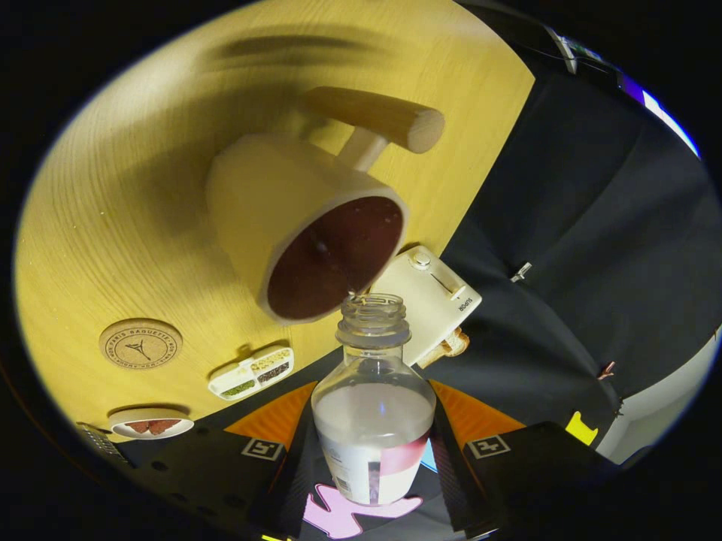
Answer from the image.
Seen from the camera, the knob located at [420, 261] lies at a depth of 39.4 cm.
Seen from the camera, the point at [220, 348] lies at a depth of 26.4 cm.
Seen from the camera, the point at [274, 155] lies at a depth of 8.9 cm.
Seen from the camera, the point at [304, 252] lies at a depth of 14.5 cm.
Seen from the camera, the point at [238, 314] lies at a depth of 25.0 cm.
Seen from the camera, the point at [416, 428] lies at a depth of 8.4 cm.
